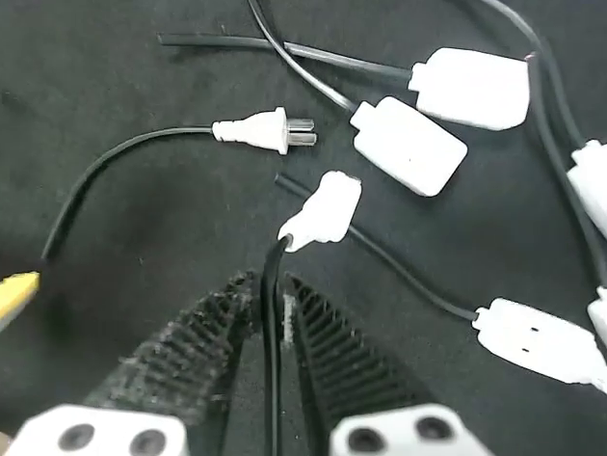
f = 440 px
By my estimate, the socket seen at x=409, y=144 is 21.9cm from the camera.
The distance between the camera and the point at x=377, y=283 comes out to 24.7cm.
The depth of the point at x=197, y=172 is 24.0cm.
